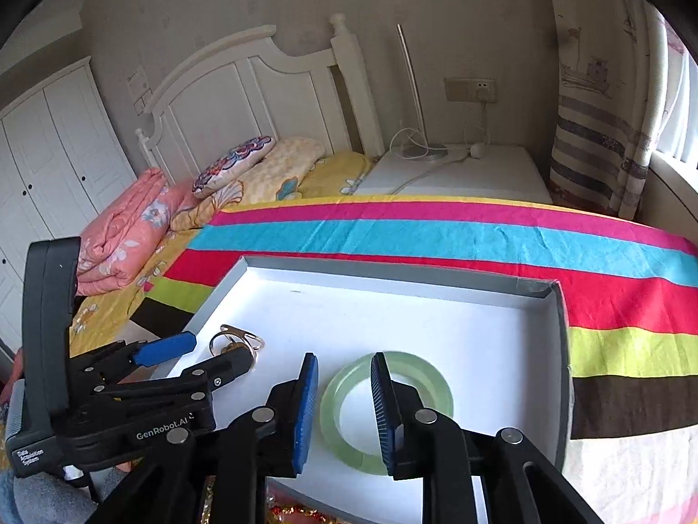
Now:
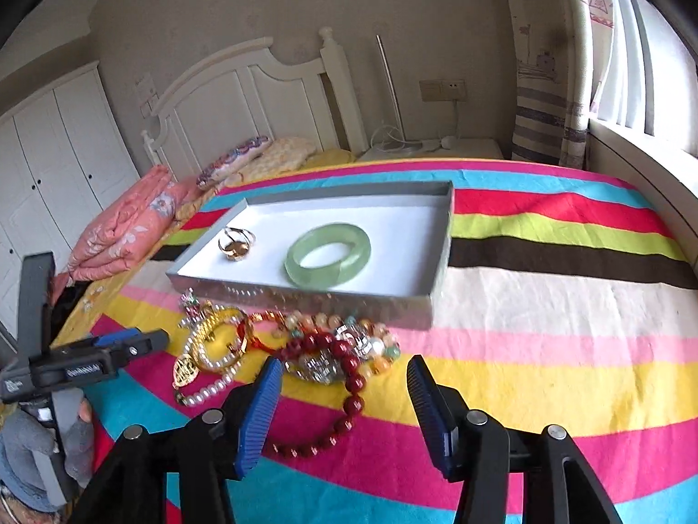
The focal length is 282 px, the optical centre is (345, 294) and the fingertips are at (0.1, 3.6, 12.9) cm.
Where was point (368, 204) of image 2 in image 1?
[429, 291]
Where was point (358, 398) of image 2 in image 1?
out of view
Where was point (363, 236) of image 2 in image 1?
[439, 381]
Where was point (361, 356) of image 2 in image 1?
out of view
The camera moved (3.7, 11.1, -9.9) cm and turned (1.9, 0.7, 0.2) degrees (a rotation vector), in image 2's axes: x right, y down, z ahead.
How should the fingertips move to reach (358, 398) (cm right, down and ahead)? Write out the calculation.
In image 1: out of view, so can't triangulate
Depth ≈ 14.3 cm
Right of the camera ≈ 0.7 cm
Down from the camera ≈ 5.6 cm
From the fingertips = (right, down, depth) - fingertips = (0.7, 5.6, 14.3) - (0.1, 3.6, 12.9) = (0.6, 2.0, 1.4) cm
Between the fingers? no
